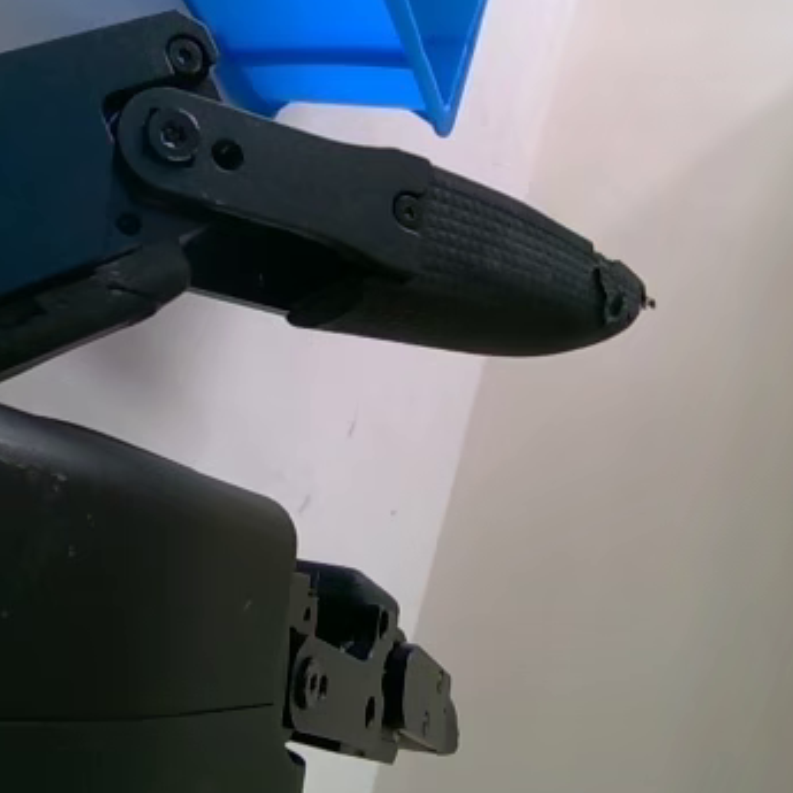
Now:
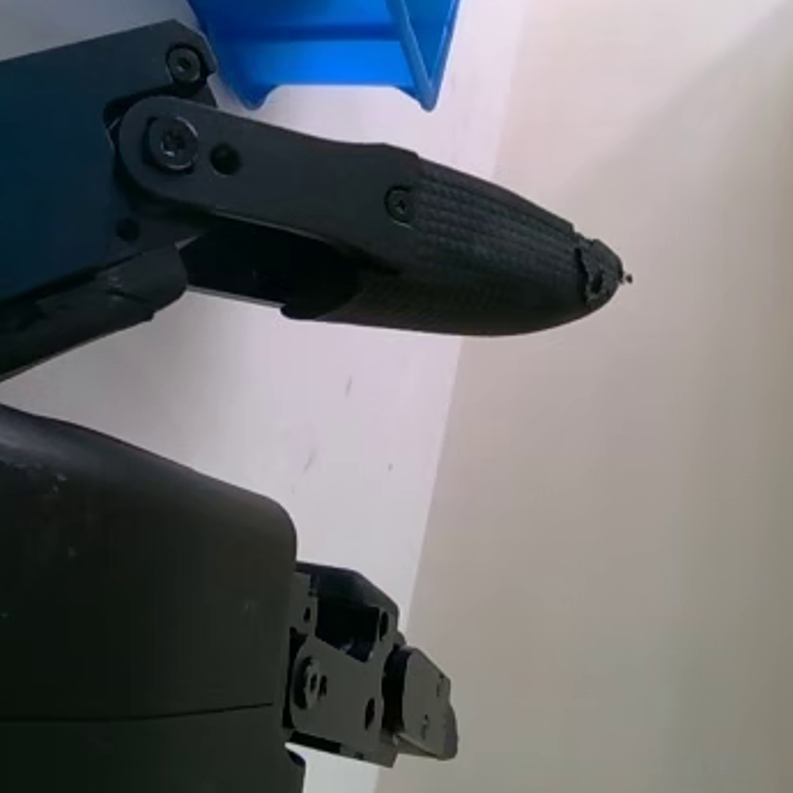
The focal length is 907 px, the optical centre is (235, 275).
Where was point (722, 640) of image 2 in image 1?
[736, 721]
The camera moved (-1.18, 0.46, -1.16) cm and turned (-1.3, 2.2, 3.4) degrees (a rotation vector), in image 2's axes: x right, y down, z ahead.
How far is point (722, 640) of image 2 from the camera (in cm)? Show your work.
Match in image 1: (736, 721)
Lens distortion: small
With the camera's turn undone = (736, 721) rotated by (1.3, -2.2, -3.4) degrees = (711, 659)
Disparity in y = 659 - 640 = 19 px
Pixels from centre = 659 - 275 = 384 px
Depth = (focal length * move down - pixels from centre * move ahead) / disparity = (907 * 0.46 - 384 * (-1.16)) / 19 = (417.22 - (-445.44)) / 19 = 862.66 / 19 = 45.4 cm
